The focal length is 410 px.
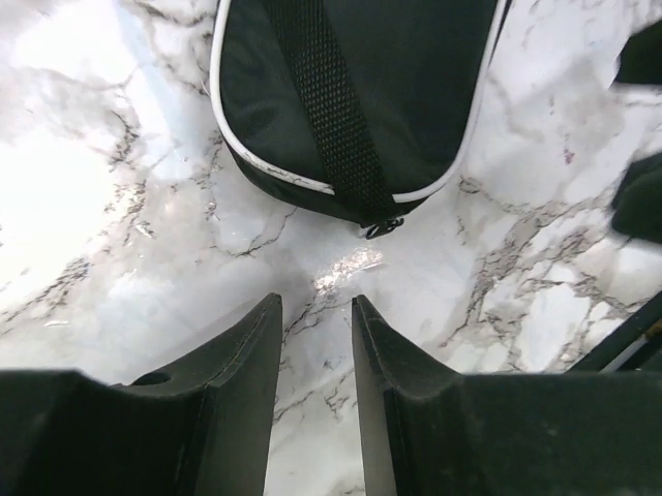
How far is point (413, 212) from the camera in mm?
190

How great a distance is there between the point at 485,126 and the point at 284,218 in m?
0.11

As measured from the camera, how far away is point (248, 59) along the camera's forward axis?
0.442ft

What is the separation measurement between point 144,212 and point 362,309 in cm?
8.9

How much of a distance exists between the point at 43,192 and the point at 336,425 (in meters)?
0.15

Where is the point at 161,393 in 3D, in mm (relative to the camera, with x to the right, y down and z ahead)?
(-26, 22, 62)

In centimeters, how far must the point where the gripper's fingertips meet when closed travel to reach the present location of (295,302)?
2.5

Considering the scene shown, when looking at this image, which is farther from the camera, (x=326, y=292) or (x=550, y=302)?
(x=550, y=302)

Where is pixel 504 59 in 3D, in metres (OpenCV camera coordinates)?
(0.086, -0.098, 0.203)

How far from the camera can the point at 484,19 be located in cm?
15.9

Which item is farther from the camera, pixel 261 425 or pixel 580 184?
pixel 580 184

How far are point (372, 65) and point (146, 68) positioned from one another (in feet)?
0.27

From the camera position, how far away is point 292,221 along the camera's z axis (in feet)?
0.56

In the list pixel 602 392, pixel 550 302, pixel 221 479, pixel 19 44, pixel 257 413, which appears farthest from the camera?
pixel 550 302

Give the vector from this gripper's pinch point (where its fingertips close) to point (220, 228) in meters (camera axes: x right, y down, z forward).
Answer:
(-0.038, -0.028, 0.011)

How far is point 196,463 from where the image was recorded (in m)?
0.06

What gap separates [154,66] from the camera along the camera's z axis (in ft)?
0.49

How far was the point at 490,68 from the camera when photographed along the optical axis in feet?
0.66

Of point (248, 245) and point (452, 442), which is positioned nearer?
point (452, 442)

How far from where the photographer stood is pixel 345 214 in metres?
0.15

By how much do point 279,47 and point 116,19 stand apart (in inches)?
2.49

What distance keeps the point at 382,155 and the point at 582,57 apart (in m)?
0.16

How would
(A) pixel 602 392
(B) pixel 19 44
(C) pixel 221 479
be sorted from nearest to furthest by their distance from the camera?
(A) pixel 602 392 → (C) pixel 221 479 → (B) pixel 19 44

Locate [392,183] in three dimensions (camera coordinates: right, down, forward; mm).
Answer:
(21, -25, 145)

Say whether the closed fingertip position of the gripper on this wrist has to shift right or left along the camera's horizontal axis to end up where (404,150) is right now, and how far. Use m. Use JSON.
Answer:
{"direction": "right", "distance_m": 0.032}

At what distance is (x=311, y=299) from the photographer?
0.572 ft

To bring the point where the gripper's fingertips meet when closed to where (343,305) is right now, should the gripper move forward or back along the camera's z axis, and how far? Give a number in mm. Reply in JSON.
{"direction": "forward", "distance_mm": 31}
